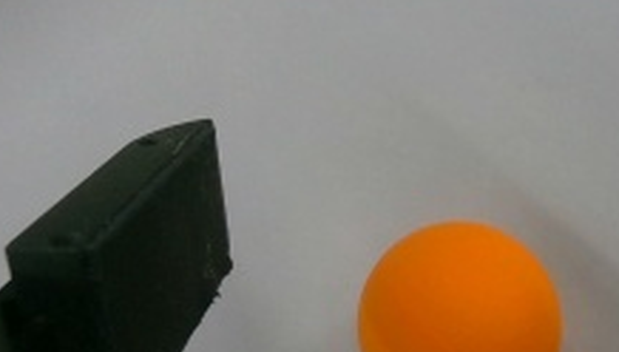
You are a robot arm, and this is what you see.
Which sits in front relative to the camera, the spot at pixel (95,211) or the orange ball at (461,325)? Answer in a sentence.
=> That would be the spot at pixel (95,211).
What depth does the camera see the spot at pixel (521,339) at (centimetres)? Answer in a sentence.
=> It's about 10.9 cm away.
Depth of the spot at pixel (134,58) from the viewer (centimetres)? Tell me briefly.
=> Approximately 21.5 cm.
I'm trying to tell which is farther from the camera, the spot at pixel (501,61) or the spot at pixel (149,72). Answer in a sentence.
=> It's the spot at pixel (149,72).
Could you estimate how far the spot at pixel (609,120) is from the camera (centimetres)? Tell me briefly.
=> About 15.2 cm from the camera.
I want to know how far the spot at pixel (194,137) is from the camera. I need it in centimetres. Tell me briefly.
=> Around 9.5 cm.
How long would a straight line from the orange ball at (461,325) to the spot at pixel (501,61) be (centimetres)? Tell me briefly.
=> About 8.9 cm, straight-line.
